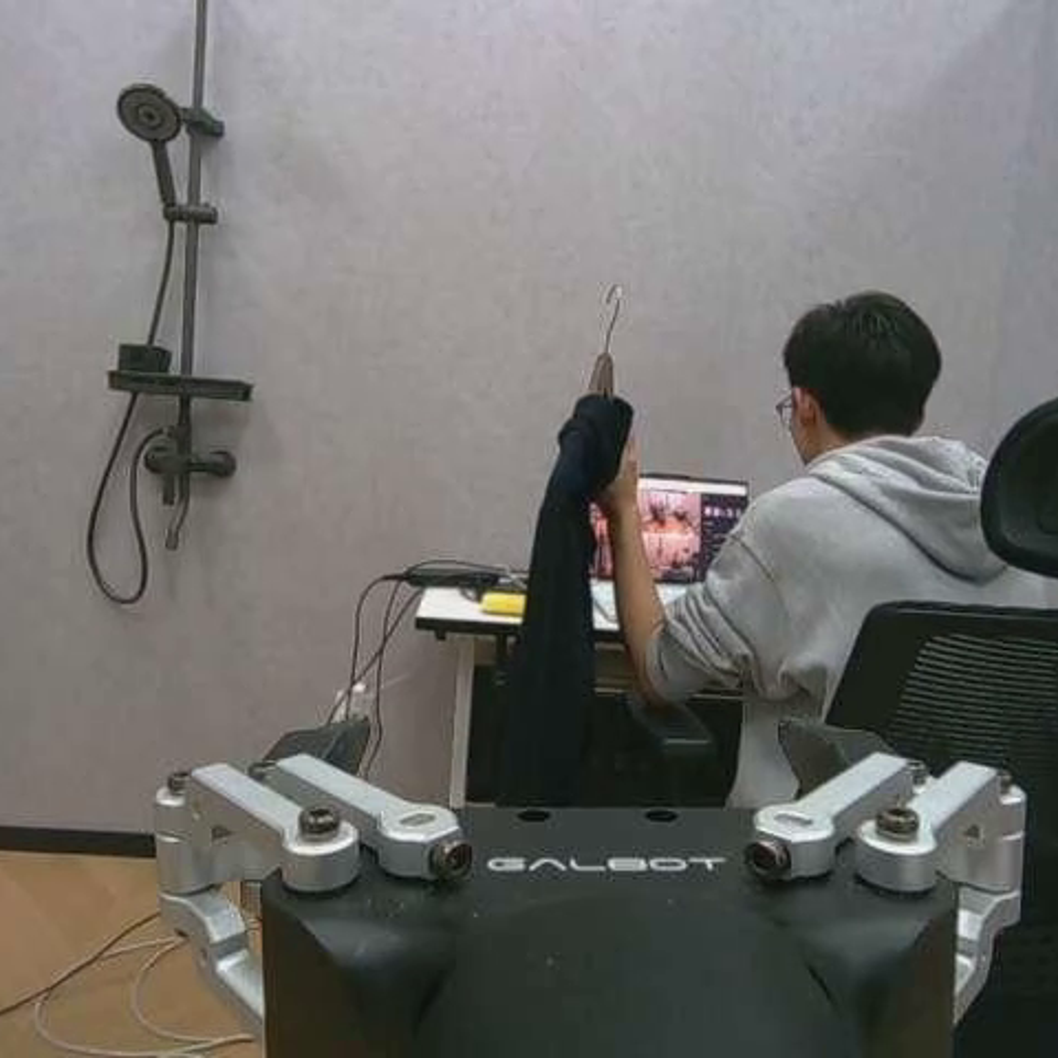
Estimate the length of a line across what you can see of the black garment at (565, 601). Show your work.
Real span ≈ 7.6 cm
Endpoints: (527, 596), (592, 605)
Span in the image = √((592 - 527)² + (605 - 596)²) = 66 px
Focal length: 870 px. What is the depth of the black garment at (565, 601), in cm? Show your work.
Distance = focal length · real span / span in the image = 870 · 7.6 / 66 = 100.2 cm
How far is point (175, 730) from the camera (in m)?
1.98
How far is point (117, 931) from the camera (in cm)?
172.2
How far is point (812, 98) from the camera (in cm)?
187.8
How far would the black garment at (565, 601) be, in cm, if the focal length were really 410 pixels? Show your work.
Distance = focal length · real span / span in the image = 410 · 7.6 / 66 = 47.2 cm
